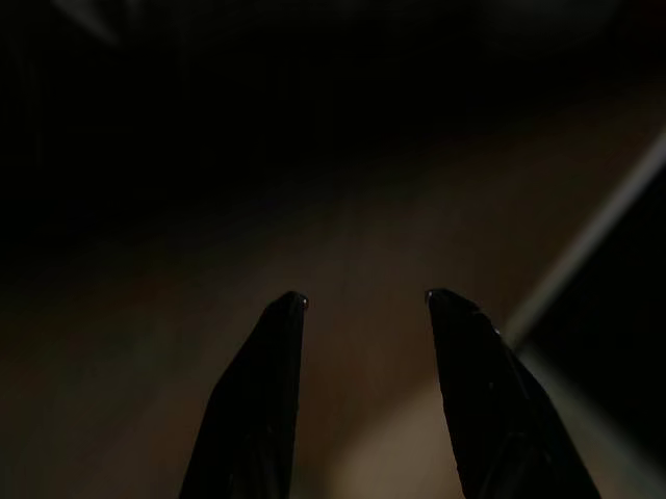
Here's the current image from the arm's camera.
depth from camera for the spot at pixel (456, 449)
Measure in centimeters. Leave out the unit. 7.8
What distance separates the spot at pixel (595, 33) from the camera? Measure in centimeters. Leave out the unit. 84.3
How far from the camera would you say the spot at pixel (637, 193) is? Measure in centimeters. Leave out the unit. 82.8
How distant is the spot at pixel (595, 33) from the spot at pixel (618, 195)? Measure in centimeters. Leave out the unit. 33.4
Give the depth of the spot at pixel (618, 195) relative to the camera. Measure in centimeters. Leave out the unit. 82.3
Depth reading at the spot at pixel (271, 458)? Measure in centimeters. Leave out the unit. 6.7
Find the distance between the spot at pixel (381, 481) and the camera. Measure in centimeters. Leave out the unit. 85.1
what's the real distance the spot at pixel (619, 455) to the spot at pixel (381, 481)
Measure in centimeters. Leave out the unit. 53.0
